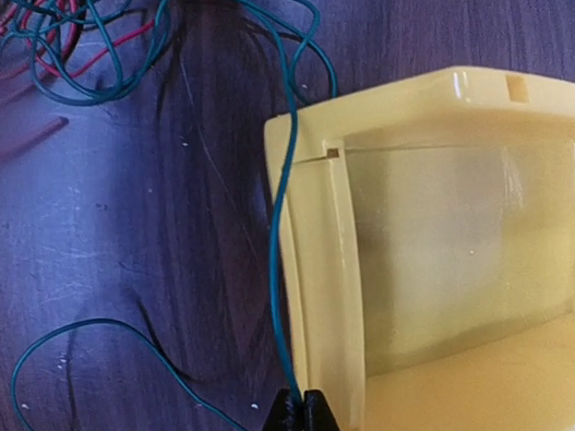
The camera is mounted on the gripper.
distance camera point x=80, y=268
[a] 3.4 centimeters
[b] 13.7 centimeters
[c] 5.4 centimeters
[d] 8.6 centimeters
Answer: b
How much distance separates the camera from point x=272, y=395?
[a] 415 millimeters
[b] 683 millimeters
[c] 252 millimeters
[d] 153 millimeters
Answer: d
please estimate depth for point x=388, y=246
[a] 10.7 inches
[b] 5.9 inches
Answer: b
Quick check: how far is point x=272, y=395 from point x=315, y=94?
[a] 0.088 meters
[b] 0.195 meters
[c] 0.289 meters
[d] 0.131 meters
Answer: d
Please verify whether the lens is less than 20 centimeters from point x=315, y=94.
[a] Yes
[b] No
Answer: a
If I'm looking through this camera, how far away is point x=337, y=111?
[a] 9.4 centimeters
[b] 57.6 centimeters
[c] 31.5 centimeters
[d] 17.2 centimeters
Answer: a
